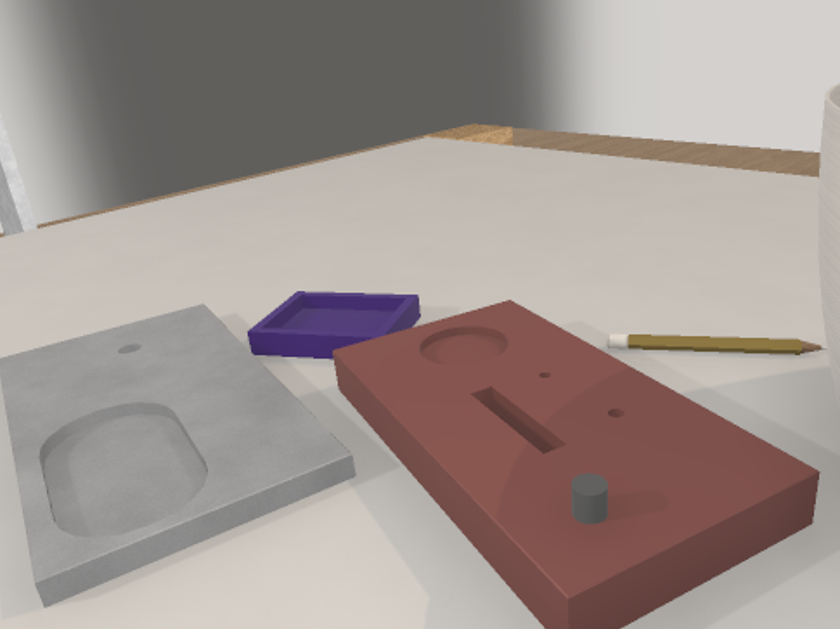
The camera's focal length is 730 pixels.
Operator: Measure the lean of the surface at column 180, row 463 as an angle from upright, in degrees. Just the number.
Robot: 90
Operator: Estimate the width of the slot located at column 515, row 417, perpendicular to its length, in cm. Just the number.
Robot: 0.9
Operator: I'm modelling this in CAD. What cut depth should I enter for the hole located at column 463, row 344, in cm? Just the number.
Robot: 0.4
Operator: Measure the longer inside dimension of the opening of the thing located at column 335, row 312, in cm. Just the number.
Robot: 6.3
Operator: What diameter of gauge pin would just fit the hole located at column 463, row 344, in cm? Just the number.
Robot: 4.0
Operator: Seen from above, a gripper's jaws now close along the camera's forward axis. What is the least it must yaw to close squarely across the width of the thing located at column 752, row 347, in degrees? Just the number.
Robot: 17
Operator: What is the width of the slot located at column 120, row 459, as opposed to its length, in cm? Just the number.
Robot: 5.1
